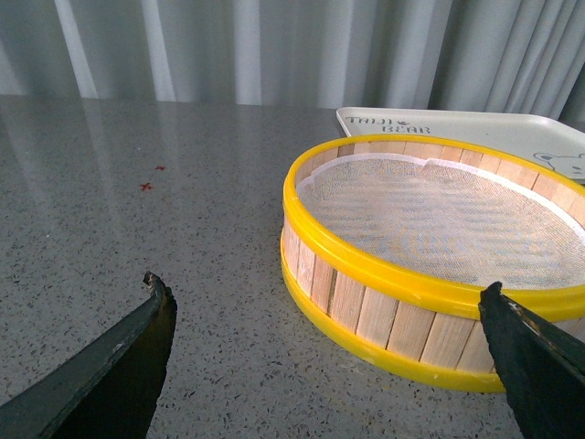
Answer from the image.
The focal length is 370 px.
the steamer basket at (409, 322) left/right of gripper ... right
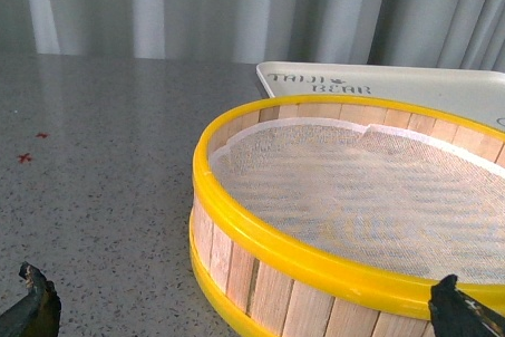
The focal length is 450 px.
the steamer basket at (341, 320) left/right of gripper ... right
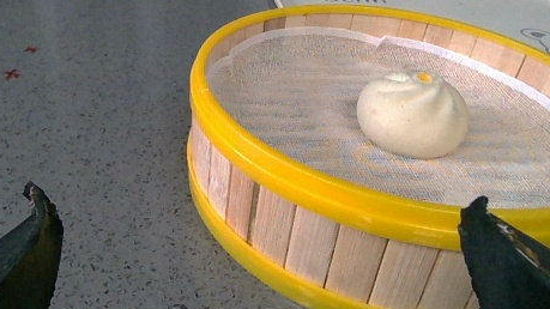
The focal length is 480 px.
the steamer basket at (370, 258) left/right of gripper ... right
